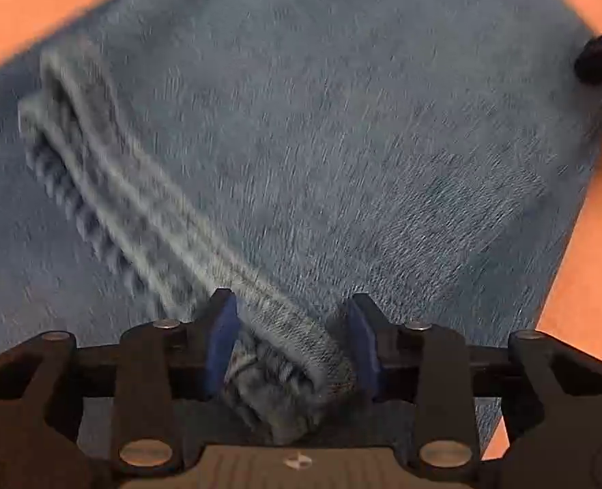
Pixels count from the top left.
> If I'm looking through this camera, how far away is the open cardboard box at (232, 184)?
Not in view.
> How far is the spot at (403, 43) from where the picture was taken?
21 cm.
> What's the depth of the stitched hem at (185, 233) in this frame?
17 cm.
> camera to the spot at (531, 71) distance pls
22 cm.
